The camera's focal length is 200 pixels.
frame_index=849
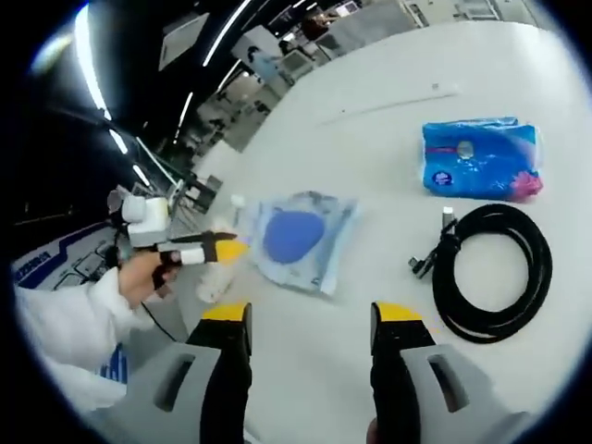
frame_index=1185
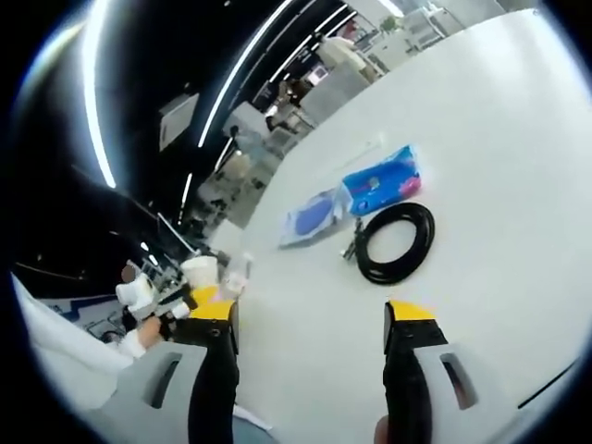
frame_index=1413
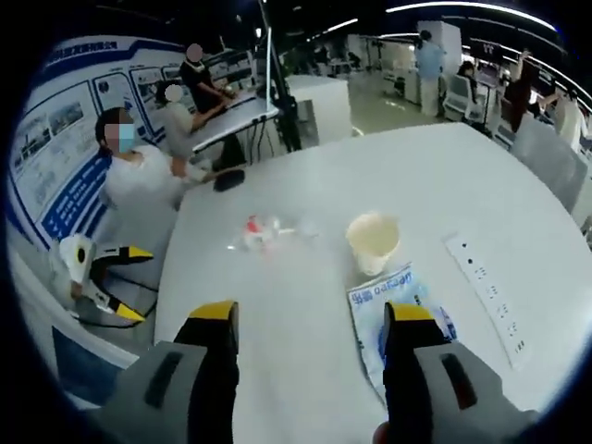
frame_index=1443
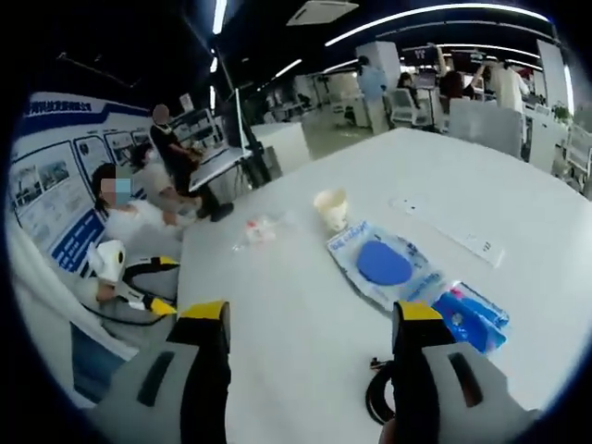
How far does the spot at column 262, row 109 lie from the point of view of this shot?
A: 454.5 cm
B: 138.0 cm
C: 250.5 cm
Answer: A
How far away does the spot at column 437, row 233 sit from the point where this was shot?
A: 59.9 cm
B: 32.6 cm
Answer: B
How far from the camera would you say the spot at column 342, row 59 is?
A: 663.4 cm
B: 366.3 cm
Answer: B
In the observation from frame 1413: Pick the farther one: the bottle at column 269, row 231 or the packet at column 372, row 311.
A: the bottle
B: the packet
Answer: A
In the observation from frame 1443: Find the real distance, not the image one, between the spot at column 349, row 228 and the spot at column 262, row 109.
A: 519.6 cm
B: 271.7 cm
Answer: A
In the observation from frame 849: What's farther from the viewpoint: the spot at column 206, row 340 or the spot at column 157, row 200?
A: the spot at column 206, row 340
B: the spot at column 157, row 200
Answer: B
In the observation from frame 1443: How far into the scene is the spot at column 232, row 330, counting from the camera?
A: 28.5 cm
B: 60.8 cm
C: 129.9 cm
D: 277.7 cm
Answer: A
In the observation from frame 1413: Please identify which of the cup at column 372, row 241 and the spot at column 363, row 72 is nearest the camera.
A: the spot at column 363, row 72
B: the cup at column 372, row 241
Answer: B
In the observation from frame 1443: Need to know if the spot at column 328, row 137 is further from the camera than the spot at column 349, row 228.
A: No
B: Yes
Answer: B
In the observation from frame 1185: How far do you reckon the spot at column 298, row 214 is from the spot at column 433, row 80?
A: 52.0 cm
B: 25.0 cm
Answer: A
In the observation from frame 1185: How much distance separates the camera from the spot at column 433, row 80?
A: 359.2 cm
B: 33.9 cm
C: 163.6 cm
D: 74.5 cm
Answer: B
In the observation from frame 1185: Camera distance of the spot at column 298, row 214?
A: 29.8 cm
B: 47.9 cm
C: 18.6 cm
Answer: B
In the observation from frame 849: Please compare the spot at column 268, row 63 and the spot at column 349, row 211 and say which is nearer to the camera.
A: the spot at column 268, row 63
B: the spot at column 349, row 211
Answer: B
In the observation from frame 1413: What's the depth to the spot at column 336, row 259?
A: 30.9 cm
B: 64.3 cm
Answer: A
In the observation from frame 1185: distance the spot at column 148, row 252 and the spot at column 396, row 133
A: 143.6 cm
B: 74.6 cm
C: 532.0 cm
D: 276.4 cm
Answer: C
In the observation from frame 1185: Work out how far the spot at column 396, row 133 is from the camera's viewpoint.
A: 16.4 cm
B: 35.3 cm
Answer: B
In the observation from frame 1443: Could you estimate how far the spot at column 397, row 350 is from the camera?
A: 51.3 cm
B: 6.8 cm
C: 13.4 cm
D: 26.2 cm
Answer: B
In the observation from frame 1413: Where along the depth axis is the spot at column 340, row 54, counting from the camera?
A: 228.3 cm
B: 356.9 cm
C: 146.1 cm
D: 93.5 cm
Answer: B
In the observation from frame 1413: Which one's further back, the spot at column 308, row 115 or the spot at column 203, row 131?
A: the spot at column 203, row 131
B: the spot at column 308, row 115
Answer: B
